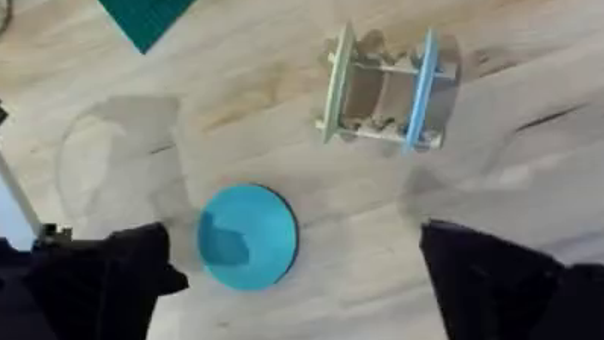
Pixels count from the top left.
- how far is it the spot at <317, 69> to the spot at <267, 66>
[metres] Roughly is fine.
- 0.06 m
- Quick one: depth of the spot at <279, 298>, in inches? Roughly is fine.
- 23 in
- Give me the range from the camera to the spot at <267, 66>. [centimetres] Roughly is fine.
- 61 cm
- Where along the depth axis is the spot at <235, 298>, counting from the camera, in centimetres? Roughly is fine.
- 60 cm
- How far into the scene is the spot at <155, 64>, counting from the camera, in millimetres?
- 646 mm
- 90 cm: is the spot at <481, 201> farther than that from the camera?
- no
